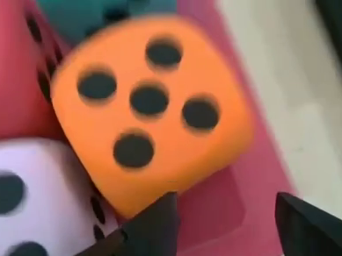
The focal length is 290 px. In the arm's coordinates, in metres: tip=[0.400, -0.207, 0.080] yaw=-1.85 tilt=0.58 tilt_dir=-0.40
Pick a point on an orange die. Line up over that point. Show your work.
Orange die: pixel (147, 104)
Going straight down, the gripper lands at: (209, 210)
Offset right in the picture: about -0.035 m
Offset up in the picture: about 0.042 m
Picture right, in the arm's axes = (cos(yaw), sin(yaw)) = (cos(-1.85), sin(-1.85)) = (-0.276, -0.961)
Picture up, in the arm's axes = (-sin(yaw), cos(yaw)) = (0.961, -0.276)
Move = offset right * picture right + offset up * picture up = -0.035 * (-0.276, -0.961) + 0.042 * (0.961, -0.276) = (0.050, 0.022) m
Target = tip + move = (0.400, -0.207) + (0.050, 0.022) = (0.450, -0.185) m
Length of the move = sqrt(0.050^2 + 0.022^2) = 0.055 m
Lined up already (within 0.02 m)? 0.055 >= 0.02, so no
